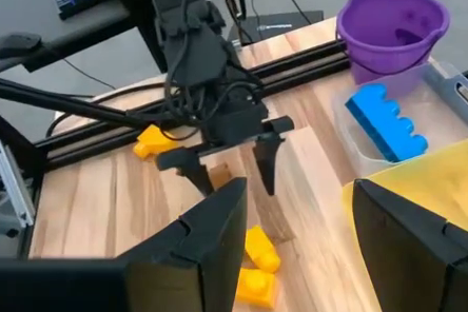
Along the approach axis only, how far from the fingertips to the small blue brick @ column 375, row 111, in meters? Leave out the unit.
0.401

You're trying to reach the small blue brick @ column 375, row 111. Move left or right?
right

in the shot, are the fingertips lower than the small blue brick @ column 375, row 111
yes

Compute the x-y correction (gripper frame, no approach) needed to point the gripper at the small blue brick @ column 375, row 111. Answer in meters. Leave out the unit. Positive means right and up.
0.150, -0.096

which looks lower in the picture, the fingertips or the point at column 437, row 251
the point at column 437, row 251

